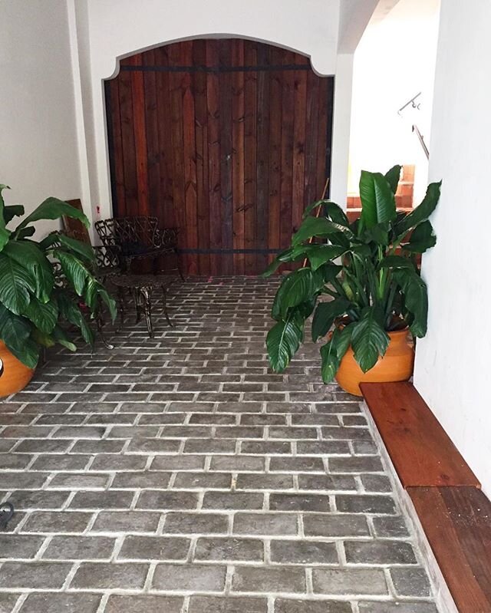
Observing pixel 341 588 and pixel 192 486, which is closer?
pixel 341 588

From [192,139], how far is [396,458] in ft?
15.2

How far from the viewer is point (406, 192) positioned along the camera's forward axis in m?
7.12

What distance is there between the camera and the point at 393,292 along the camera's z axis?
116 inches

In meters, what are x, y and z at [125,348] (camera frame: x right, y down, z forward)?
(-0.90, 0.32, 3.98)

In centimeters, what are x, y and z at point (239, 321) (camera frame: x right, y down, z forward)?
(-5, 13, 456)

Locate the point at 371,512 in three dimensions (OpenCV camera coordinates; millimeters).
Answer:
(499, 816, 2094)

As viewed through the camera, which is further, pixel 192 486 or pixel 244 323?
pixel 244 323

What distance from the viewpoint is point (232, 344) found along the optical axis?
4.00 m

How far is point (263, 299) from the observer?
5.24 meters

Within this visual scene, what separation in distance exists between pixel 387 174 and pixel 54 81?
3.30 m

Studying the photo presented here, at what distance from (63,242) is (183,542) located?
202 cm

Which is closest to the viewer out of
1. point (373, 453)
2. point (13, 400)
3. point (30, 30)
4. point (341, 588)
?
point (341, 588)

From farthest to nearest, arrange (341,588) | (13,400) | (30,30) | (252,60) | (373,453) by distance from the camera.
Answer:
(252,60) → (30,30) → (13,400) → (373,453) → (341,588)

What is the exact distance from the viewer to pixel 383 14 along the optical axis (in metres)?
5.19

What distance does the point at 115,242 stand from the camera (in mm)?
5668

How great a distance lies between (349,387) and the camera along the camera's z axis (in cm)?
307

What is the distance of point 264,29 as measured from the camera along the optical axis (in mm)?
5406

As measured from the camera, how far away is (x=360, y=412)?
9.54ft

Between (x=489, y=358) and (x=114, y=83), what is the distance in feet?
17.1

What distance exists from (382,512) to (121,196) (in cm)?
490

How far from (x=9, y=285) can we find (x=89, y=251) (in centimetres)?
60

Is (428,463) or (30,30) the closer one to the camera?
(428,463)
